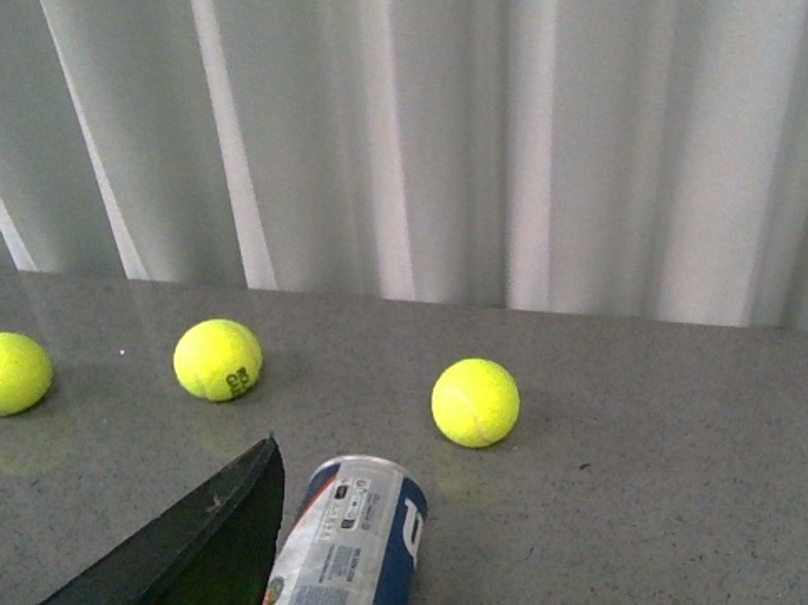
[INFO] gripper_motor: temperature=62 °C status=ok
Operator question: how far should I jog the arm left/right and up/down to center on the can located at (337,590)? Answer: Left 0.089 m, down 0.220 m
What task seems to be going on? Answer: The gripper seems to be reaching toward the can, perhaps to pick it up.
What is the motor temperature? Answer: The gripper motor temperature is 62 °C.
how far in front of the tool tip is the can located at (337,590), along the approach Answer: 0.144 m
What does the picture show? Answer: Three yellow-green tennis balls and a white and blue can sit on a speckled grey surface in front of a pale curtain, with a dark gripper part at the lower left.
